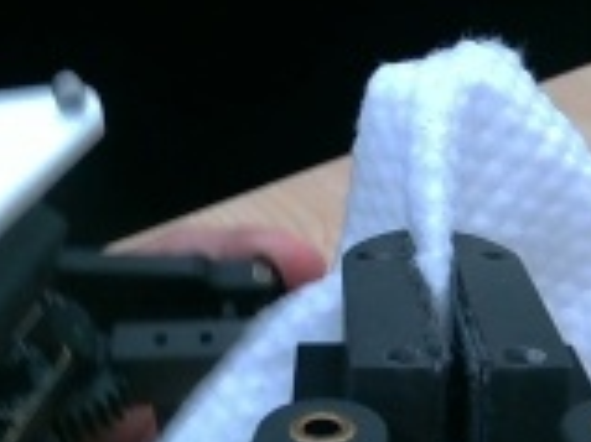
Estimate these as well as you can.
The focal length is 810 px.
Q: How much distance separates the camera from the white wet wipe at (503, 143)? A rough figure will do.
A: 11 cm
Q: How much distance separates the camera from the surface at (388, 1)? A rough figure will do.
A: 119 cm
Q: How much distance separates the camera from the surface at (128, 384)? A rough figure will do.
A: 18 cm
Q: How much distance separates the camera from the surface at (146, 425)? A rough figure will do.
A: 20 cm
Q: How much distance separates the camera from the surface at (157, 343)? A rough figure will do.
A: 18 cm
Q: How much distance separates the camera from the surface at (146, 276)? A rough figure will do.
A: 19 cm
